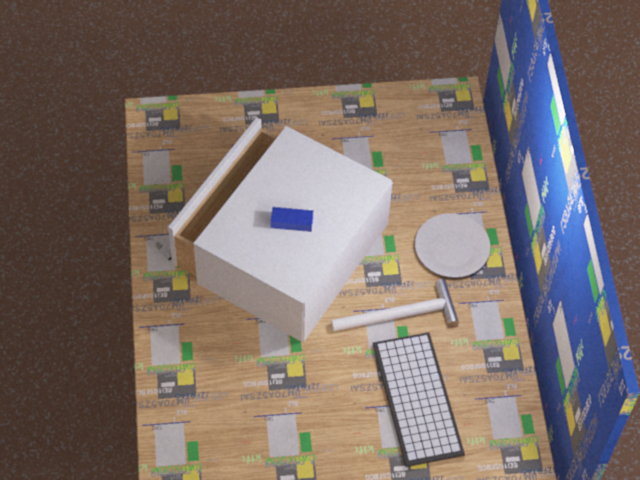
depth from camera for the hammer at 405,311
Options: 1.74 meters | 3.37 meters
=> 3.37 meters
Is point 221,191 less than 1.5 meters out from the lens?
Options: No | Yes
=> No
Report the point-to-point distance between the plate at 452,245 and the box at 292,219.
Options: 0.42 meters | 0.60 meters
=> 0.42 meters
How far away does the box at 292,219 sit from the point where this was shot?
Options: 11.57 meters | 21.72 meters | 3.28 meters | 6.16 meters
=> 3.28 meters
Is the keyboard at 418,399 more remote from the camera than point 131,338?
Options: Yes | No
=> No
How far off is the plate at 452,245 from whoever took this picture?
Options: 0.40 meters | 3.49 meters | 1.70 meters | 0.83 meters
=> 3.49 meters
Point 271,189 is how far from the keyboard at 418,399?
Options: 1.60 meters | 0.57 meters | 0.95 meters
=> 0.57 meters
